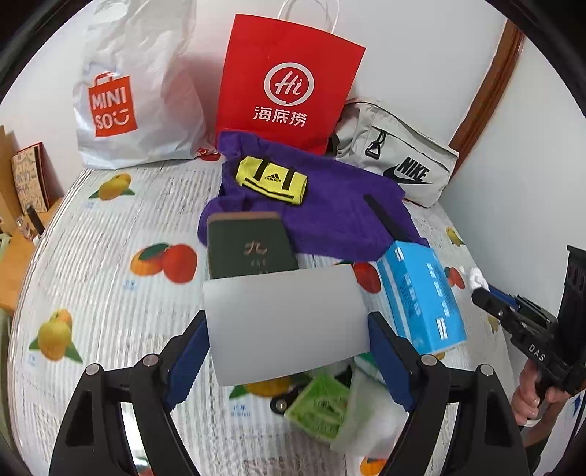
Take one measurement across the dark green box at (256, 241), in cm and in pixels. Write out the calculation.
Real span ≈ 7.8 cm
Edges: (207, 247), (288, 238)
Apparent span = sqrt((288 - 207)^2 + (247 - 238)^2) = 81 px
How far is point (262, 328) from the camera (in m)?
0.10
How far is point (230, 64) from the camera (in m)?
0.26
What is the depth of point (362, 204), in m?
0.40
